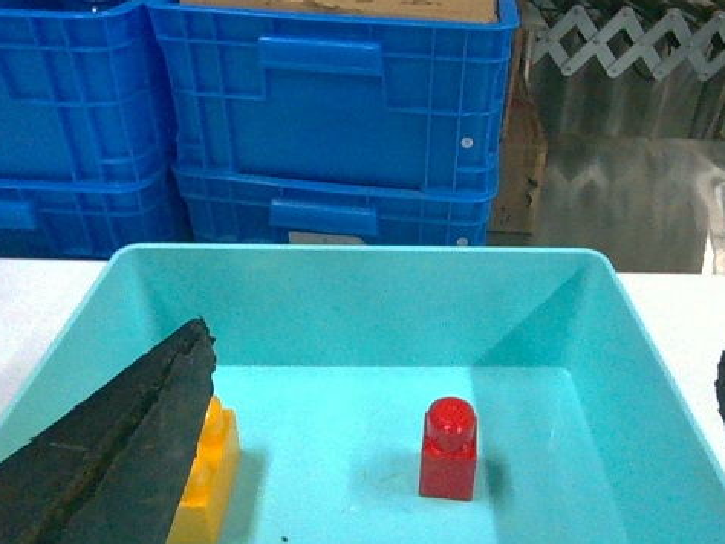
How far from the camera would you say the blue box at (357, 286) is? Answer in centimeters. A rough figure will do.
41

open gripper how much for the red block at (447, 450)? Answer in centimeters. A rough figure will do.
3

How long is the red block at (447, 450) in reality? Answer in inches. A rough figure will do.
2

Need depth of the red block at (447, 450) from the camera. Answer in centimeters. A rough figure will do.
34

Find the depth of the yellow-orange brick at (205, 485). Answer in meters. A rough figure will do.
0.31

